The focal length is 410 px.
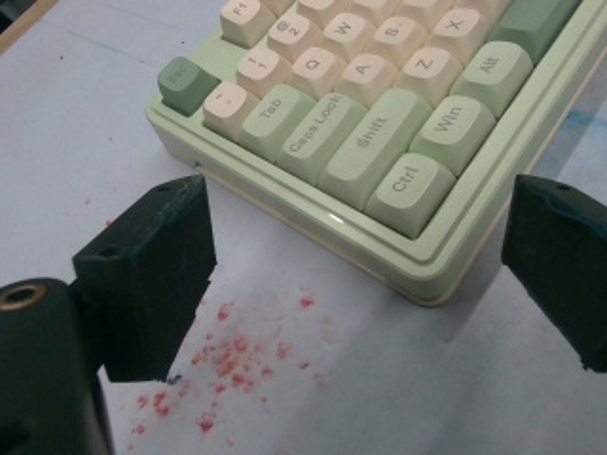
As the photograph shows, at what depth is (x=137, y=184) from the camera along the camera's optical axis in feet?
0.667

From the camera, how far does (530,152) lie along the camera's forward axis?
0.121 meters

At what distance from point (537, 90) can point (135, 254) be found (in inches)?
4.72

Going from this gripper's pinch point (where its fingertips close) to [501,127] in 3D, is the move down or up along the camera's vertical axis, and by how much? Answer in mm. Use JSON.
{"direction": "up", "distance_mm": 25}

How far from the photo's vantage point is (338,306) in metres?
0.136

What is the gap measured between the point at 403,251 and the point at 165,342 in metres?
0.064

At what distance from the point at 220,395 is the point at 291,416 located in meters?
0.026

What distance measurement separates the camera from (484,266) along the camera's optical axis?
12.3cm

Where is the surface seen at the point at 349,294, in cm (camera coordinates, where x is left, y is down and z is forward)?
(-1.6, 2.2, 13.6)

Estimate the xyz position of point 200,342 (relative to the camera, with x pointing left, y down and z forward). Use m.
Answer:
(0.036, 0.041, 0.150)

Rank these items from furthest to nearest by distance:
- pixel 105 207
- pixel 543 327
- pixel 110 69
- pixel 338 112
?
pixel 110 69
pixel 105 207
pixel 338 112
pixel 543 327

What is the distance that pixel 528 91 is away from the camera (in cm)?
12.0

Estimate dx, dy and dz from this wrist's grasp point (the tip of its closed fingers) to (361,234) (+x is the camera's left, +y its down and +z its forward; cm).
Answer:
(-0.3, 0.6, 1.4)

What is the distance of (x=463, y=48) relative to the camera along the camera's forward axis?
12.9 cm

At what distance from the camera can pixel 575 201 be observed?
8.0cm

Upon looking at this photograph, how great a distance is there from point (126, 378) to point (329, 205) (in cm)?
7.2

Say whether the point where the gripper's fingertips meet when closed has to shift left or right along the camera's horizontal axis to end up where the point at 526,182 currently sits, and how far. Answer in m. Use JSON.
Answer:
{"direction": "right", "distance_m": 0.037}

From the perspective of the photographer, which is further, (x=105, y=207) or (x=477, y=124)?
(x=105, y=207)

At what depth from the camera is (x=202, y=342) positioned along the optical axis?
14.9cm

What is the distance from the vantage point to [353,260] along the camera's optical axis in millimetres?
137

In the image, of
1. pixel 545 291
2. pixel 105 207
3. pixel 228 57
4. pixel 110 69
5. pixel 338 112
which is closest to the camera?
pixel 545 291

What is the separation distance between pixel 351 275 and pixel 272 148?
51 mm

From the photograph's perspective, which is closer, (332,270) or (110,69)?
(332,270)

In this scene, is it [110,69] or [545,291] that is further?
[110,69]

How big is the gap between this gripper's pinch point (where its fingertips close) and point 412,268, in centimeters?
2.3

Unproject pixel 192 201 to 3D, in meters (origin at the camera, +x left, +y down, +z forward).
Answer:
(0.025, -0.006, 0.097)

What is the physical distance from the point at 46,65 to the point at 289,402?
294mm
